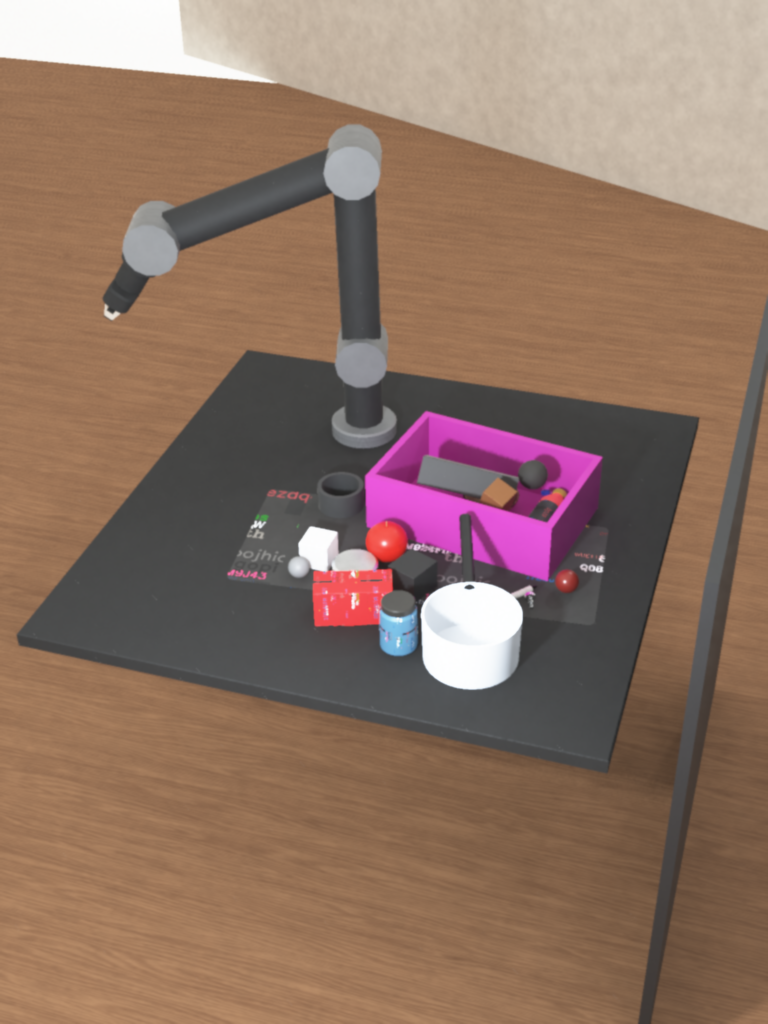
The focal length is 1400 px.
Find the distance between the spot at (478,766) and the box located at (349,596). Round it. Write numbers in words.
=> ninety-six centimetres
How far are the spot at (56,494) and the spot at (713,801) from each other? Round it. Write numbers in words.
=> two hundred twelve centimetres
Does the spot at (478,766) appear closer to the camera than the jar located at (398,623) in this picture? True or false?
=> false
From the camera, how far is the pot located at (471,625)? Round it. Write numbers in words.
=> two hundred forty-eight centimetres
distance from camera to the box located at (349,596)? Round it. Write numbers in words.
=> two hundred forty-five centimetres
So how far away from us is the spot at (56,494) in this picture? Round it. Write numbers in words.
=> four hundred seventeen centimetres
